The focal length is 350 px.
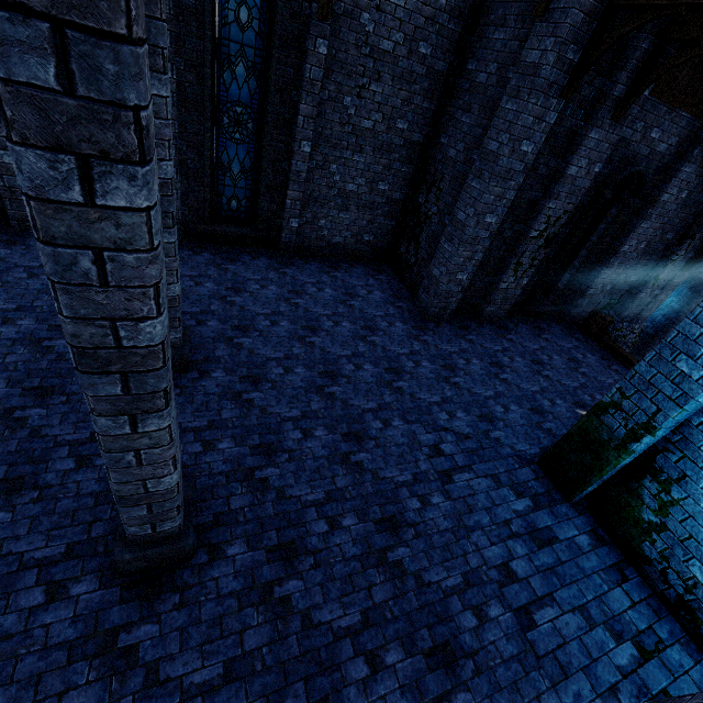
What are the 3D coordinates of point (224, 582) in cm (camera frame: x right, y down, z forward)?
(-143, 261, 396)

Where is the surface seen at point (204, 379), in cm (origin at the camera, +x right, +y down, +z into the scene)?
(-255, 49, 610)

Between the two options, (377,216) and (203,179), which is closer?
(203,179)

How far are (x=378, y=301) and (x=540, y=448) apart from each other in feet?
17.4

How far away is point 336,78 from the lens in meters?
8.05

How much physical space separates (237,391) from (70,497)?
2.56m

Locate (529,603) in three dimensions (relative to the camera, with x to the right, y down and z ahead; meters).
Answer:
(2.38, 3.36, 4.69)

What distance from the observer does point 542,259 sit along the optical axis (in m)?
9.97

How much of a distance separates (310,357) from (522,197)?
6.25m

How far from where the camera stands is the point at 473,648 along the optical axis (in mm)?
4102

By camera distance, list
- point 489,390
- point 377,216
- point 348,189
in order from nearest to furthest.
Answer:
point 489,390
point 348,189
point 377,216

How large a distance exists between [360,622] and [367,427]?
2.82 meters

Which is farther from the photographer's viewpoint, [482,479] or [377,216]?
[377,216]

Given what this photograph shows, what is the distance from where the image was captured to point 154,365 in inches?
87.0

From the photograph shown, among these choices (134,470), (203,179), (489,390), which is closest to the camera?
(134,470)

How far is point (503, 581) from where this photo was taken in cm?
481

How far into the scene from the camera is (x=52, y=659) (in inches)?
126

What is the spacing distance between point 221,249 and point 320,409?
5974 mm

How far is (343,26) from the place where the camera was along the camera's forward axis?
7492 mm

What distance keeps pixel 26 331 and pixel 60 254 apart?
592 cm

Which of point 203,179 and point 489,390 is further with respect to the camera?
point 203,179

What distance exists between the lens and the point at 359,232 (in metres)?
10.9

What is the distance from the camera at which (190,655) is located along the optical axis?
3.45 meters
